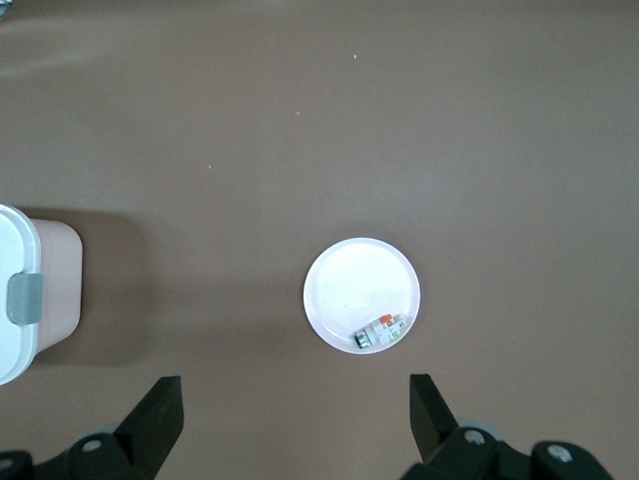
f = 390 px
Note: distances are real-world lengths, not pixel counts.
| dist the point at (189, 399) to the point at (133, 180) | 37.5 cm. |
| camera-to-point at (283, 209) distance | 62.8 cm. |
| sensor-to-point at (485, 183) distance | 61.7 cm. |
